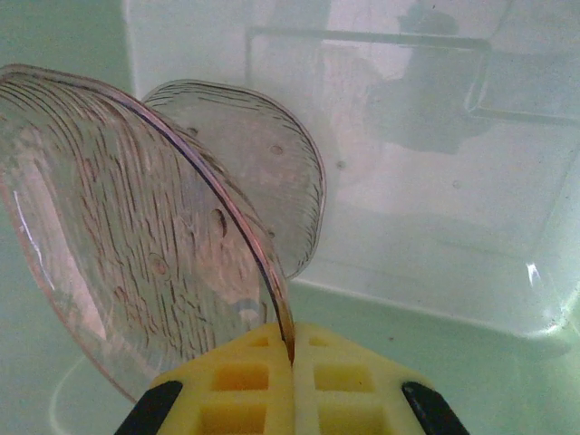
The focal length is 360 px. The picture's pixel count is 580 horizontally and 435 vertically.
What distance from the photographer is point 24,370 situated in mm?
198

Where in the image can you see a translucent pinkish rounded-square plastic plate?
(127, 236)

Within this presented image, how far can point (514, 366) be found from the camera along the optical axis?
220 millimetres

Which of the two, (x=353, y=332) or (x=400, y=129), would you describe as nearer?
(x=400, y=129)

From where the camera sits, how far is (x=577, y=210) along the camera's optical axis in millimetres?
198

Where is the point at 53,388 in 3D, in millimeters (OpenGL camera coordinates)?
(-130, -94, -195)

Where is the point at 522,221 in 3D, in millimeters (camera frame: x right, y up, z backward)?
(139, -2, -209)

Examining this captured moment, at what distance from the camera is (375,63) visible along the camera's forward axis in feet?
0.650

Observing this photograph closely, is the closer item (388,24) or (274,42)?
(388,24)

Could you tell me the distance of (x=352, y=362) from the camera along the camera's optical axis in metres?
0.072

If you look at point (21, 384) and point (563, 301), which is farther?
point (563, 301)

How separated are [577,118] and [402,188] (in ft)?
0.306

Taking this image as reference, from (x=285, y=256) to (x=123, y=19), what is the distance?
0.191 meters

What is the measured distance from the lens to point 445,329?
244 mm

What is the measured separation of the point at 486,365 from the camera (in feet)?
0.723

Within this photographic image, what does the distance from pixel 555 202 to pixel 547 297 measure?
6.5 cm

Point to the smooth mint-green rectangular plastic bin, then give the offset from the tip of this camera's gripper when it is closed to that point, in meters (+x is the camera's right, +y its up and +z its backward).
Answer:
[408, 208], offset (0.075, 0.039, -0.133)

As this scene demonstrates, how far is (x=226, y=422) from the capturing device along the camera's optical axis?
0.061 m

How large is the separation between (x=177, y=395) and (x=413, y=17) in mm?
201
